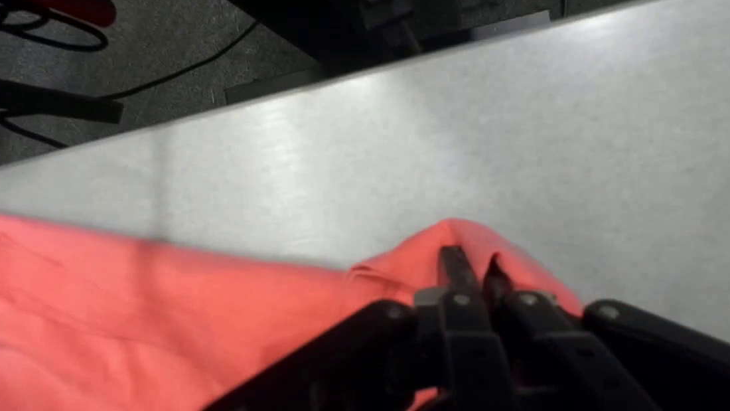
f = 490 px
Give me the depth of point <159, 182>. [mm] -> Around 243 mm.
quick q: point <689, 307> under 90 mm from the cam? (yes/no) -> No.
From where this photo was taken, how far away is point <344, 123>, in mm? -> Roughly 219 mm from the viewpoint.
